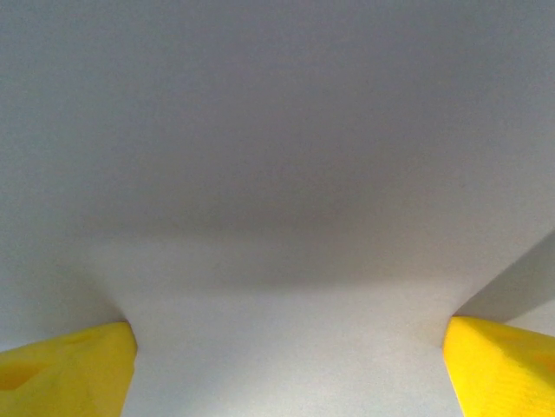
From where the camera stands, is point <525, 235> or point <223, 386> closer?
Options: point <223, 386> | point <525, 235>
point <525, 235>
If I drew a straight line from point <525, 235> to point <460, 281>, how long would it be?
0.017 meters.
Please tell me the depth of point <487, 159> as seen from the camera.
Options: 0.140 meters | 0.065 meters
0.065 meters
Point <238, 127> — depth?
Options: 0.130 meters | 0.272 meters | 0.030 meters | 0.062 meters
0.062 meters
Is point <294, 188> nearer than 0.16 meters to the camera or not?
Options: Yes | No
Yes
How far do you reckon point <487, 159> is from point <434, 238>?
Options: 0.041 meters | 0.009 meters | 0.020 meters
0.020 meters
